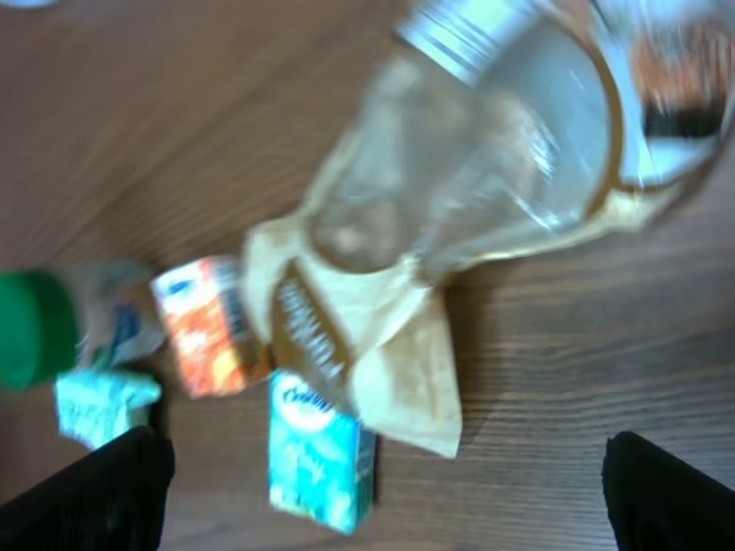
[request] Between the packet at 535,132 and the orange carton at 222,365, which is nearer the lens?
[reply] The packet is nearer the lens.
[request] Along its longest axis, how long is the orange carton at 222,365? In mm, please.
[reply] 75 millimeters, roughly.
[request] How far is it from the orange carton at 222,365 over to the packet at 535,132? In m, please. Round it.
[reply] roughly 0.20 meters
